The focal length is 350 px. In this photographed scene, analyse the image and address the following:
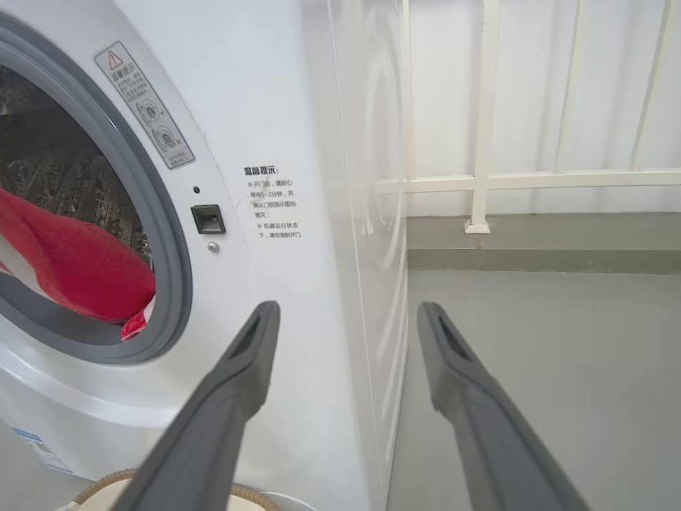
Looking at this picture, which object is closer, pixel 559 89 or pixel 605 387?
pixel 605 387

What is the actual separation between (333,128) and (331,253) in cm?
7.4

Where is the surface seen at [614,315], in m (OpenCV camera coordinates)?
(0.595, 0.130, 0.735)

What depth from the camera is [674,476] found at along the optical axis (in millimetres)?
444

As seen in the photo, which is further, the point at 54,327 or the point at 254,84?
the point at 54,327

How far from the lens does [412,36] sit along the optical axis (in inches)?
33.08

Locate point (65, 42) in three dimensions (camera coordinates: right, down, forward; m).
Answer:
(-0.172, -0.133, 0.204)

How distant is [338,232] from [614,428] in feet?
1.95

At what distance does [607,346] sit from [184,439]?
827mm

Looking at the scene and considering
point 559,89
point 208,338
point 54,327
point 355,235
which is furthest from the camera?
point 559,89

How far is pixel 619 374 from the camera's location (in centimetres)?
60.3

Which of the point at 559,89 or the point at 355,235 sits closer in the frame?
the point at 355,235

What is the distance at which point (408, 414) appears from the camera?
1.879ft

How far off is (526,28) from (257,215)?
0.95m

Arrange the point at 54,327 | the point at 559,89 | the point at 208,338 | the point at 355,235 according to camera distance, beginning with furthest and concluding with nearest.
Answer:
the point at 559,89 → the point at 54,327 → the point at 208,338 → the point at 355,235

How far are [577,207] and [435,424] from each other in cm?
82.8

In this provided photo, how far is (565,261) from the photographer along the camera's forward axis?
894 mm

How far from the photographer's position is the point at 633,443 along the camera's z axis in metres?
0.49

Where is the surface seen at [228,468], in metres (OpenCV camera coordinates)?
(-0.022, 0.041, 0.066)

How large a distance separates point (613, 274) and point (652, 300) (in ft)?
0.38

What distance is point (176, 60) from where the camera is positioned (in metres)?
0.17

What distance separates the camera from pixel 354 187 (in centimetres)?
24.1

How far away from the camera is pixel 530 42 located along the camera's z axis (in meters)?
0.83
